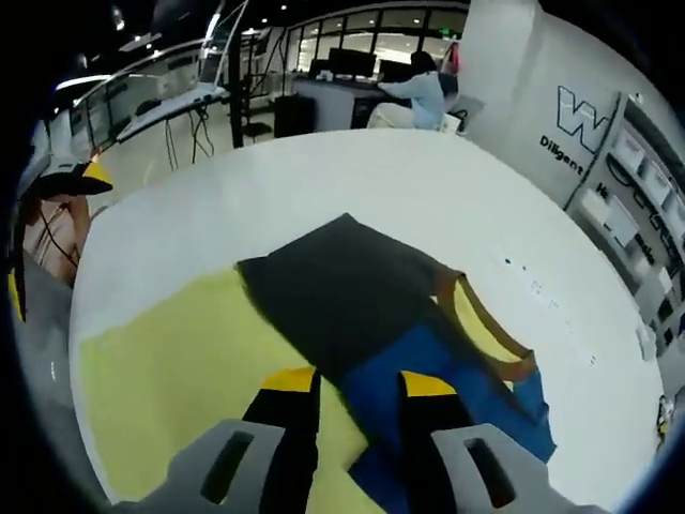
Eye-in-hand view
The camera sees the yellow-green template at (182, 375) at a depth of 0.125 metres.
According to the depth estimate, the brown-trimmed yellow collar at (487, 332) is 0.190 metres from the camera.
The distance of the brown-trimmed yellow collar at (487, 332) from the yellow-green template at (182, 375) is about 0.275 metres.
